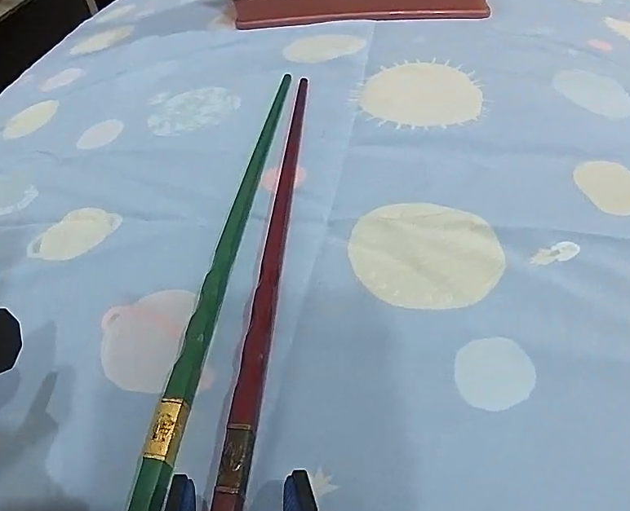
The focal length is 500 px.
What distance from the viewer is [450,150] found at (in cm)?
21.0

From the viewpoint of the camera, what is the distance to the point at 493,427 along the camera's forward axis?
0.412 ft

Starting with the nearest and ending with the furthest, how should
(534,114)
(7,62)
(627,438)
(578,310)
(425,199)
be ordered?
(627,438) → (578,310) → (425,199) → (534,114) → (7,62)

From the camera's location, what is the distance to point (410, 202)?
19.0cm

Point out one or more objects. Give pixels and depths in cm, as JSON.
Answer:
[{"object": "dark red chopstick", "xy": [269, 288], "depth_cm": 16.6}, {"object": "green chopstick", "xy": [218, 279], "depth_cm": 17.4}]

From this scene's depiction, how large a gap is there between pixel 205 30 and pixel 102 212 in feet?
0.71

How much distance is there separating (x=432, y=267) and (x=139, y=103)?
210 millimetres

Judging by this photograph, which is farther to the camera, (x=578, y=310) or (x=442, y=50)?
(x=442, y=50)

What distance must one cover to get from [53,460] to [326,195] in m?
0.14

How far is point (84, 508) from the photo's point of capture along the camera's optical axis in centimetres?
12.0

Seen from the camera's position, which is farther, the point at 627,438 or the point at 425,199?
the point at 425,199

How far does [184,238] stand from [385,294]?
0.08 metres

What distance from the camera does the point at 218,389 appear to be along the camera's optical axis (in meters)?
0.14

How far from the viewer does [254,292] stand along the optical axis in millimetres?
167

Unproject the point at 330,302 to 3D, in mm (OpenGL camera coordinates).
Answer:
(5, -15, -161)

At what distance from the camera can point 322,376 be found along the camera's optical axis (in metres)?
0.14

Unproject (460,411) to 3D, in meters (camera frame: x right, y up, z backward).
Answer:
(0.041, -0.041, -0.130)

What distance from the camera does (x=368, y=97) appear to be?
24.8 centimetres
